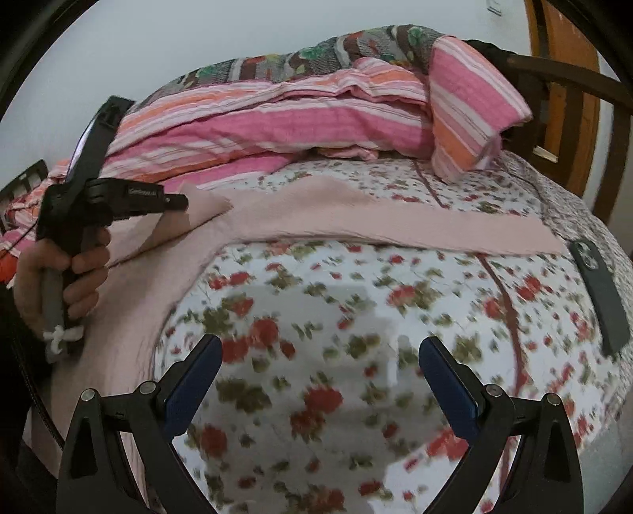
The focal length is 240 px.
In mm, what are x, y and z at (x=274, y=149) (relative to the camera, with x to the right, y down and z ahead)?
(-89, -227, 416)

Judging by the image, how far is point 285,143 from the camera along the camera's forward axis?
0.405 metres

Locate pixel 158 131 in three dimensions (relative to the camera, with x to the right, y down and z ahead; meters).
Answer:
(-0.339, -0.289, 0.364)

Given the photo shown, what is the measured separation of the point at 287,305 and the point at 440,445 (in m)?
0.133

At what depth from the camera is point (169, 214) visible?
0.747 ft

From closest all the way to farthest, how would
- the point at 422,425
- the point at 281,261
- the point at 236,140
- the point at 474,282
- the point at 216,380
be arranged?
the point at 422,425 < the point at 216,380 < the point at 474,282 < the point at 281,261 < the point at 236,140

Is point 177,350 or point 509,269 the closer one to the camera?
point 177,350

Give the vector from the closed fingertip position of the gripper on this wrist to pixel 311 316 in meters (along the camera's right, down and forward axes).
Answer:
(-0.007, -0.007, 0.025)

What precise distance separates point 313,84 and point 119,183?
40.9 cm

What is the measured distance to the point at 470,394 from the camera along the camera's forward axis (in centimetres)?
6.3

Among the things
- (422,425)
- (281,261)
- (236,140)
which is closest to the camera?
(422,425)

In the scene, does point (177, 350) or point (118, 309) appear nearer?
point (177, 350)

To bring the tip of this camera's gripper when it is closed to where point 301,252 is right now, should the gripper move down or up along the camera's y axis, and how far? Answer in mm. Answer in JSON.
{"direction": "up", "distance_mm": 51}

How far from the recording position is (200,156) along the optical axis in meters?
0.417

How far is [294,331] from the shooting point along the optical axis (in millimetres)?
146

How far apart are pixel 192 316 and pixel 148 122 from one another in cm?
49.3

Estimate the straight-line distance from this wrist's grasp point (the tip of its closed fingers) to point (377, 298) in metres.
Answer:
0.053

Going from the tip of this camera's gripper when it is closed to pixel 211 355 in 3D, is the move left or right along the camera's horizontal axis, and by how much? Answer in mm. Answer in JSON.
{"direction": "left", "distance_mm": 50}

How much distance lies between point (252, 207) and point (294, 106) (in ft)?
0.862

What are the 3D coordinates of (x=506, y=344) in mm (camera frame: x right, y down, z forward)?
(127, 51, 126)

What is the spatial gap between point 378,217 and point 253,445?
8.94 inches

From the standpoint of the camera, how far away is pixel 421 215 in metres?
0.253

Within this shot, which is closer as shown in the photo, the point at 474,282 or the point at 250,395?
the point at 250,395

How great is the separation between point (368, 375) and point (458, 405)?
6.4cm

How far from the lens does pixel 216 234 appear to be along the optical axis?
0.246 metres

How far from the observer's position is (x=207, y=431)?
109mm

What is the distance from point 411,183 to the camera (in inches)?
13.69
